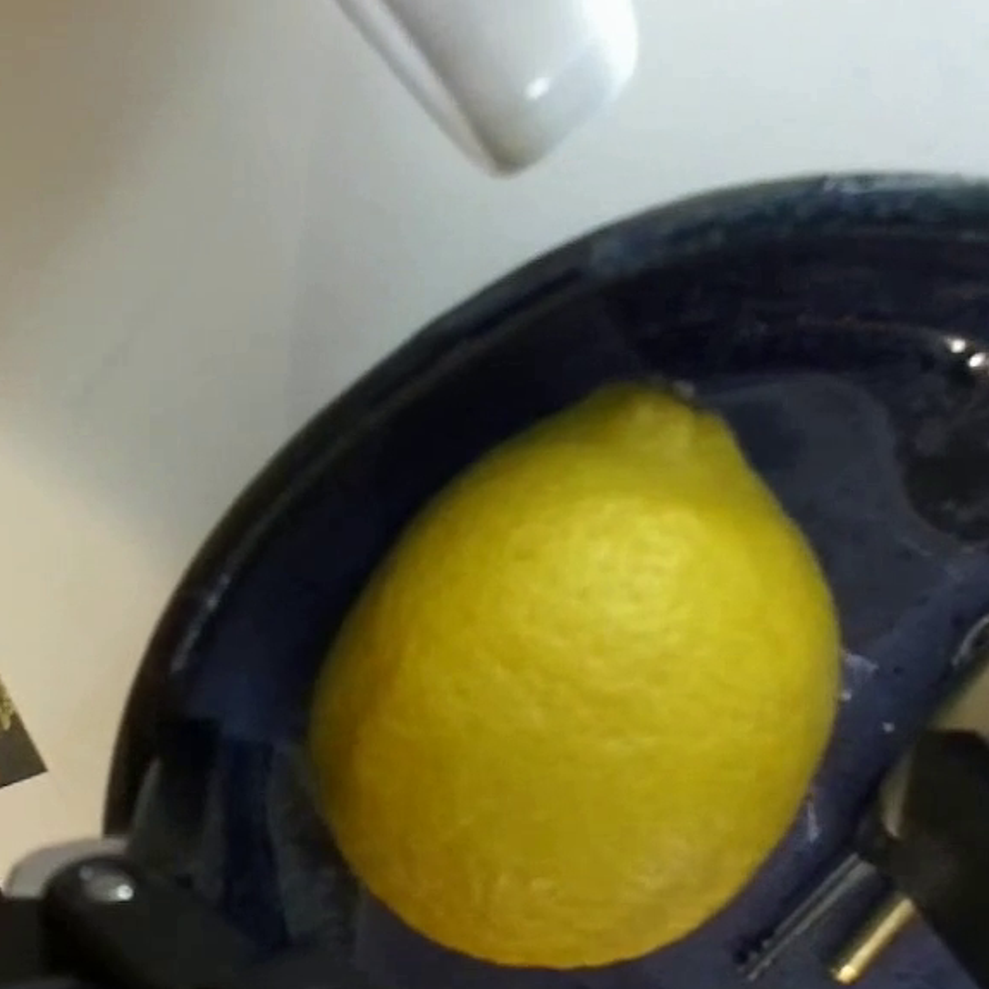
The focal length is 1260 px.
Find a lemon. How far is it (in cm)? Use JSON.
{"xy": [577, 702], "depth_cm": 13.3}
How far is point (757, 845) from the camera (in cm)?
14.4
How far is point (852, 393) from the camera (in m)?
0.173
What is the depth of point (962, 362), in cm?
16.3
